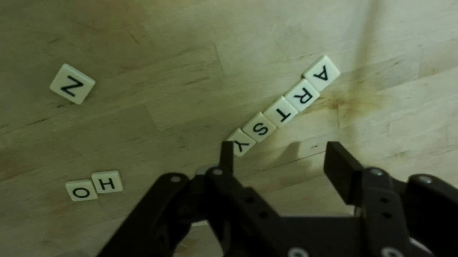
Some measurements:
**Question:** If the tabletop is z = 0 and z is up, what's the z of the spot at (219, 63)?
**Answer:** 0.0 cm

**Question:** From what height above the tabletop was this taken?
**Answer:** 15.9 cm

